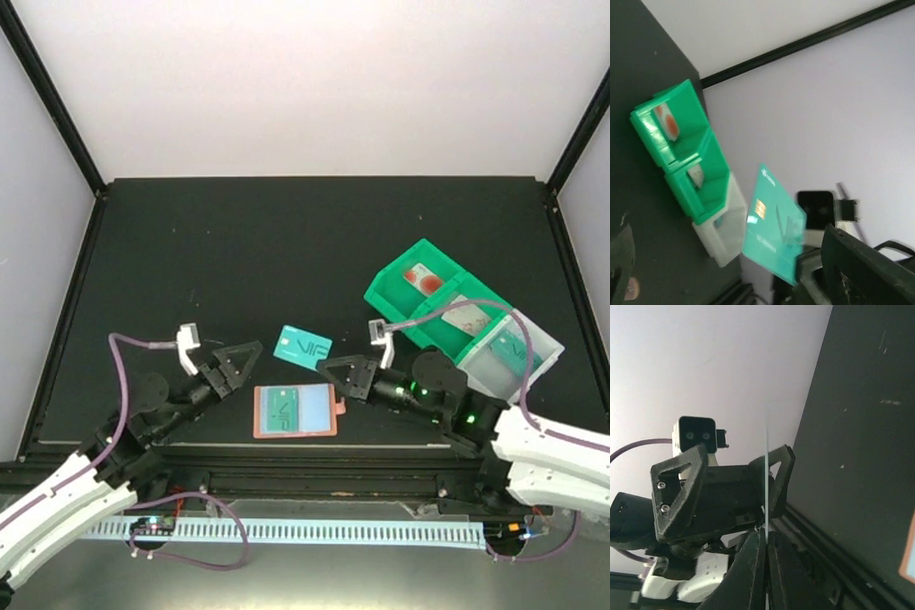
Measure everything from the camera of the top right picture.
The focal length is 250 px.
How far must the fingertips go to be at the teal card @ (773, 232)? 6.3 cm.
